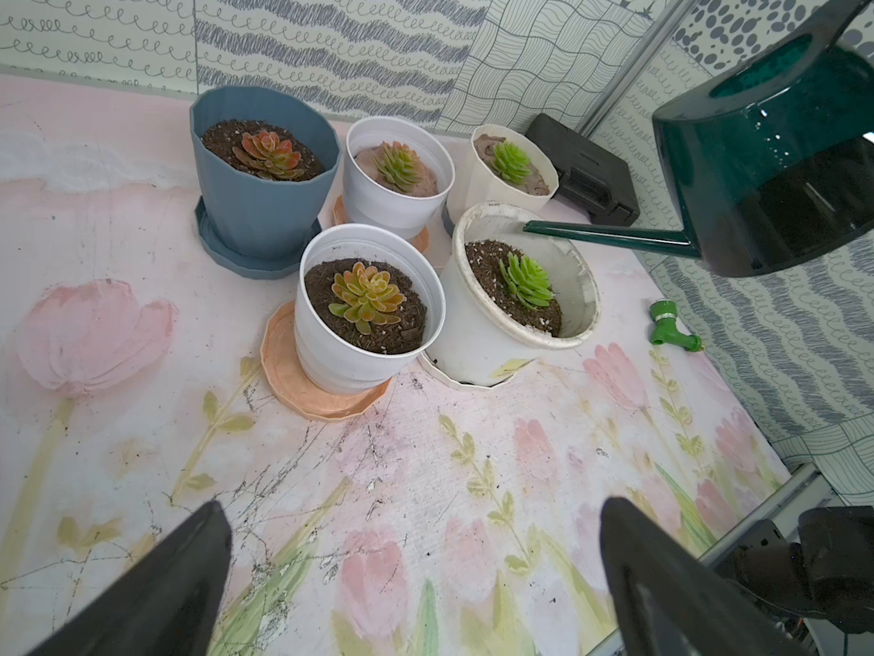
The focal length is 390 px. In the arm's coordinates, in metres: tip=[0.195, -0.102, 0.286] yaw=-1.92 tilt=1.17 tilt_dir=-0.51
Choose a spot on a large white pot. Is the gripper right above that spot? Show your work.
Large white pot: pixel (485, 345)
Going straight down, the gripper lands at: (291, 597)
Error right in the image ≈ 0.137 m
Error up in the image ≈ 0.181 m
Image right, in the arm's axes = (cos(yaw), sin(yaw)) = (cos(-1.92), sin(-1.92)) = (-0.342, -0.940)
Image up, in the arm's axes = (-sin(yaw), cos(yaw)) = (0.940, -0.342)
Move = error right × image right + error up × image up = 0.137 × (-0.342, -0.940) + 0.181 × (0.940, -0.342) = (0.123, -0.191) m
Target = tip + move = (0.195, -0.102) + (0.123, -0.191) = (0.318, -0.293) m
Distance to move = √(0.123² + (-0.191)²) = 0.227 m
Lined up (within 0.02 m)? 0.227 ≥ 0.02, so no
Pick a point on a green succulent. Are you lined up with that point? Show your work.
Green succulent: pixel (527, 278)
Going straight down, the gripper lands at: (291, 597)
Error right in the image ≈ 0.177 m
Error up in the image ≈ 0.247 m
Image right, in the arm's axes = (cos(yaw), sin(yaw)) = (cos(-1.92), sin(-1.92)) = (-0.342, -0.940)
Image up, in the arm's axes = (-sin(yaw), cos(yaw)) = (0.940, -0.342)
Move = error right × image right + error up × image up = 0.177 × (-0.342, -0.940) + 0.247 × (0.940, -0.342) = (0.172, -0.251) m
Target = tip + move = (0.195, -0.102) + (0.172, -0.251) = (0.367, -0.353) m
Distance to move = √(0.172² + (-0.251)²) = 0.304 m
Lined up (within 0.02 m)? 0.304 ≥ 0.02, so no
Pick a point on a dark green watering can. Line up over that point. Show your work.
Dark green watering can: pixel (799, 149)
Going straight down, the gripper lands at: (291, 597)
Error right in the image ≈ 0.285 m
Error up in the image ≈ 0.239 m
Image right, in the arm's axes = (cos(yaw), sin(yaw)) = (cos(-1.92), sin(-1.92)) = (-0.342, -0.940)
Image up, in the arm's axes = (-sin(yaw), cos(yaw)) = (0.940, -0.342)
Move = error right × image right + error up × image up = 0.285 × (-0.342, -0.940) + 0.239 × (0.940, -0.342) = (0.127, -0.350) m
Target = tip + move = (0.195, -0.102) + (0.127, -0.350) = (0.322, -0.452) m
Distance to move = √(0.127² + (-0.350)²) = 0.372 m
Already lined up (within 0.02 m)? 0.372 ≥ 0.02, so no
